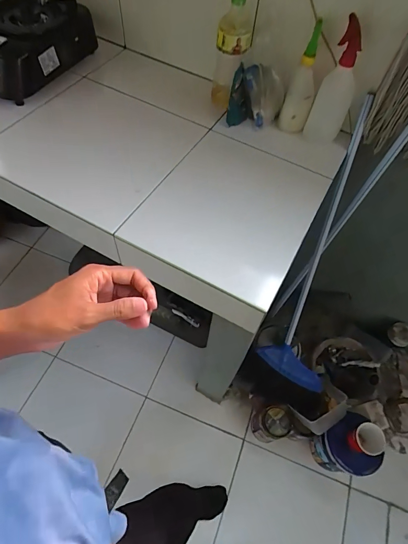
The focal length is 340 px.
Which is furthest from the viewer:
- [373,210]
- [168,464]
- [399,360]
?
[399,360]

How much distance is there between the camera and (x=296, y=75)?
0.767 m

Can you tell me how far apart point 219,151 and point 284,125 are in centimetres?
18.1

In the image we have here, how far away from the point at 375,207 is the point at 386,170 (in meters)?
0.114

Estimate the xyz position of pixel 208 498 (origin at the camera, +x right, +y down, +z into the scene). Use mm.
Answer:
(17, 759, 1129)

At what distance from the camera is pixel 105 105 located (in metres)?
0.955

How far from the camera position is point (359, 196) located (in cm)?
90.2

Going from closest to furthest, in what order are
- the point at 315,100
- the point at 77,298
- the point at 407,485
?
1. the point at 77,298
2. the point at 315,100
3. the point at 407,485

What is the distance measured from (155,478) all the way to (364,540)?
738mm

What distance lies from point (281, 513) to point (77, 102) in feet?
4.634

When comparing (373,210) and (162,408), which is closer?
(373,210)

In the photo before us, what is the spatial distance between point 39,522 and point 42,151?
1120mm

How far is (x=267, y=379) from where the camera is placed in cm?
122.0

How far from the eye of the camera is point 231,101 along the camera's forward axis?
2.758ft

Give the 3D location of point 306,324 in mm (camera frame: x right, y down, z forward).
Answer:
(459, 232, 1505)

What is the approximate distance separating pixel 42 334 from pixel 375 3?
84.1 centimetres

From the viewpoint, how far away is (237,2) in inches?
28.91

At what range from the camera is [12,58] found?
2.721 ft

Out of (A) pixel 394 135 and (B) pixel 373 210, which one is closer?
(A) pixel 394 135

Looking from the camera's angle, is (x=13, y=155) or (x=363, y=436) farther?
(x=13, y=155)

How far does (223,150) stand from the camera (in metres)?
0.841

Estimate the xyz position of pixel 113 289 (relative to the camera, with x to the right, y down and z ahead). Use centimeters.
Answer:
(-9.6, 1.9, 35.6)

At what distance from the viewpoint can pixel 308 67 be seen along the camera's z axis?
0.739 m
